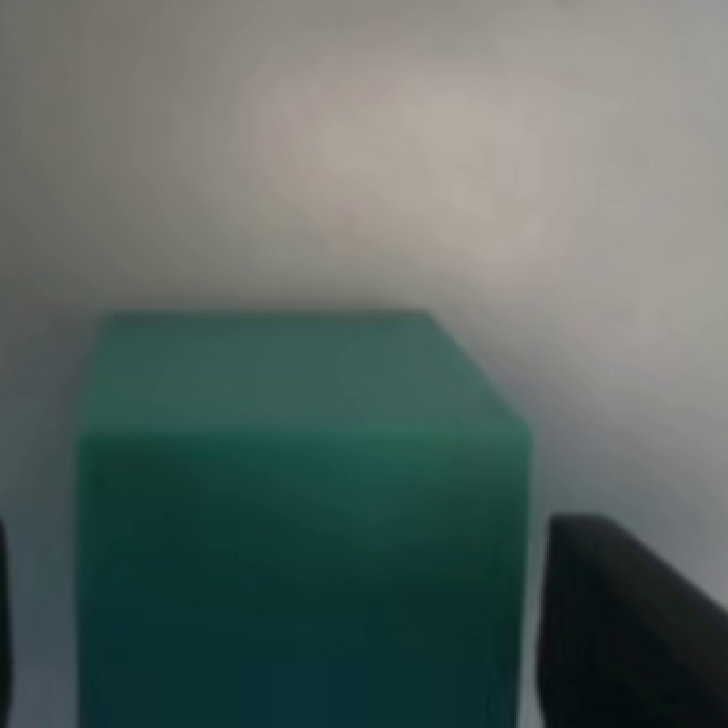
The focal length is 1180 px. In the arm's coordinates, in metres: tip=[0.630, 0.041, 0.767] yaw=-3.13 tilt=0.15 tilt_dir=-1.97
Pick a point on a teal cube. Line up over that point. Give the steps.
Teal cube: pixel (300, 514)
Where the gripper would land: (280, 555)
Error right in the picture ≈ 0.000 m
Error up in the picture ≈ 0.011 m
Picture right, in the arm's axes = (cos(yaw), sin(yaw)) = (cos(-3.13), sin(-3.13)) = (-1.000, -0.012)
Picture up, in the arm's axes = (-sin(yaw), cos(yaw)) = (0.012, -1.000)
Move = error right * picture right + error up * picture up = 0.000 * (-1.000, -0.012) + 0.011 * (0.012, -1.000) = (0.000, -0.011) m
Goal = tip + move = (0.630, 0.041) + (0.000, -0.011) = (0.630, 0.030) m
Length of the move = sqrt(0.000^2 + (-0.011)^2) = 0.011 m
Lined up before the move (within 0.02 m)? 0.011 < 0.02, so yes
